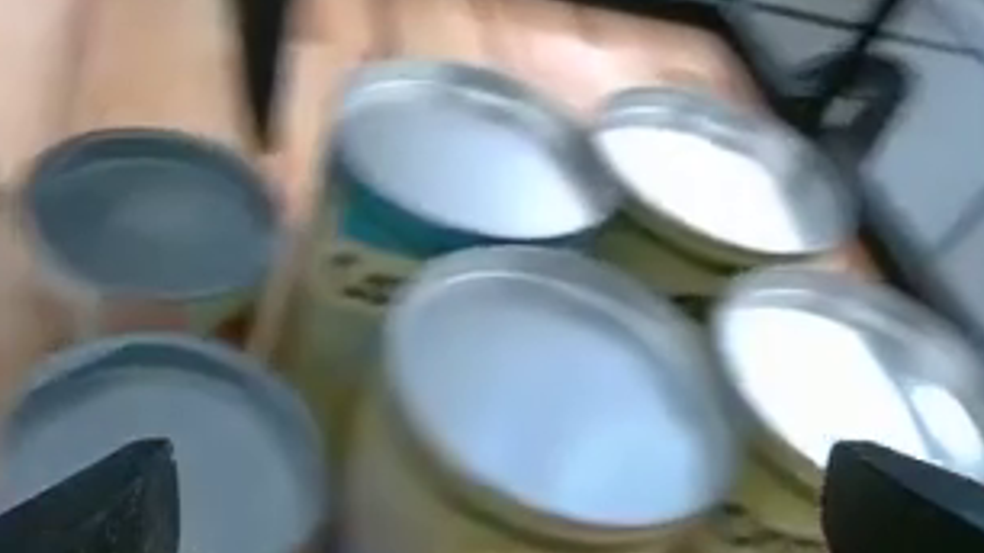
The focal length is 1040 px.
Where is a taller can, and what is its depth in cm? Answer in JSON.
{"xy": [461, 162], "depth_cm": 23.8}
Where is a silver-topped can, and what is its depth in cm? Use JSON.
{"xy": [738, 207], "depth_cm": 25.7}
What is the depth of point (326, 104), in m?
0.492
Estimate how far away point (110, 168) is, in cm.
26.4
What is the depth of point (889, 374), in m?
0.224
